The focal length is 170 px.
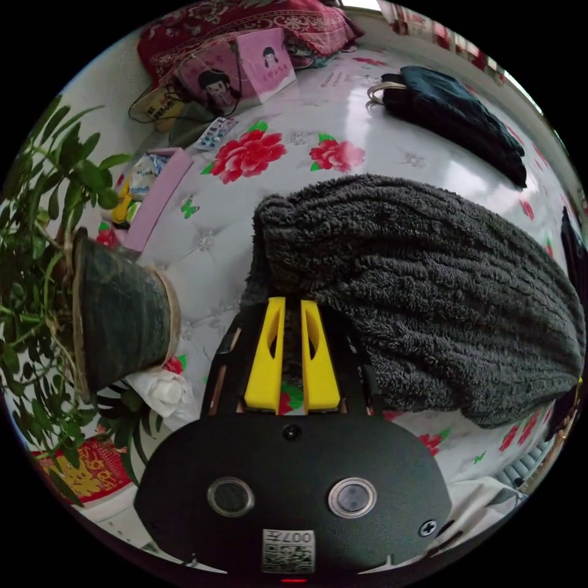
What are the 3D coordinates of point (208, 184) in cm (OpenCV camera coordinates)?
(-14.0, -18.4, 21.9)

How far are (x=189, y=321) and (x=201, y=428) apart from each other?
0.671 ft

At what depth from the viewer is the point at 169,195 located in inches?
9.26

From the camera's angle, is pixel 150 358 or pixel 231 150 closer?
pixel 150 358

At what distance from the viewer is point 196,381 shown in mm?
206

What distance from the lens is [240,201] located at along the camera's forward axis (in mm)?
203

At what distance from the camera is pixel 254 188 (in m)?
0.200

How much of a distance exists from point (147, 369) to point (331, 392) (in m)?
0.262

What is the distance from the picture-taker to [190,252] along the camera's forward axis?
21.7 cm

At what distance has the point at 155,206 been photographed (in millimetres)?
223

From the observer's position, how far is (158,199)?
221 millimetres

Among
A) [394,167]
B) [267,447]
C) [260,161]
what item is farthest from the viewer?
[260,161]

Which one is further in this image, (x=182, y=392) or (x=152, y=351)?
(x=182, y=392)

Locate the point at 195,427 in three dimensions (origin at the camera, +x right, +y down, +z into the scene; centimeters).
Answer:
(-3.5, 4.5, 4.4)

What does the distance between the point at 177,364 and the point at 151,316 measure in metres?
0.095

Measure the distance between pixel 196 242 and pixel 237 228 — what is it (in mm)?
70

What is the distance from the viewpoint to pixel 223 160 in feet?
0.713

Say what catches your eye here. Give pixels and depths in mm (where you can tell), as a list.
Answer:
- red blanket [244, 24]
- plant [42, 202]
- white wad [163, 391]: 179 mm
- pants [422, 288]
- bed [202, 257]: 211 mm
